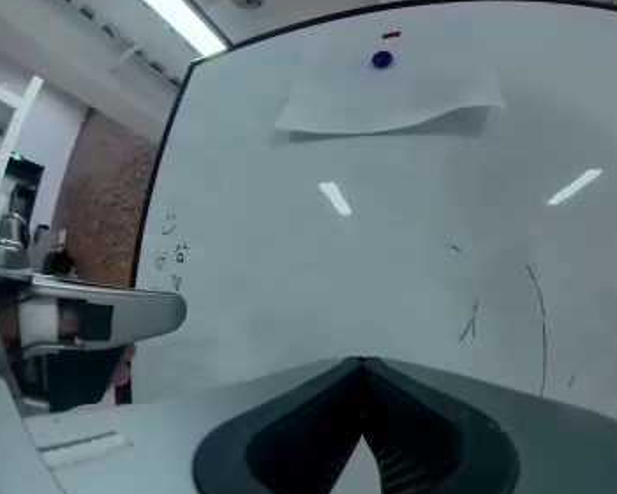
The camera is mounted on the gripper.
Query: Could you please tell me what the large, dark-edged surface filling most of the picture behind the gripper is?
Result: It is a whiteboard.
Query: Distance from camera: which is greater, the paper at (385, 106) or the spot at pixel (478, 263)?
Result: the paper at (385, 106)
Query: Which object, the spot at pixel (221, 22) or the spot at pixel (193, 119), has more distance to the camera?
Result: the spot at pixel (221, 22)
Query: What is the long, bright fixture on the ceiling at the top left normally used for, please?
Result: Lighting the room.
Query: Which lies at the greater depth: the spot at pixel (496, 224) or the spot at pixel (238, 291)?
Result: the spot at pixel (238, 291)
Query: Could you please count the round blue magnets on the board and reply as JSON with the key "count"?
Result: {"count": 1}
Query: How far is the spot at pixel (193, 119) to the spot at pixel (298, 314)?
Result: 41.5 cm
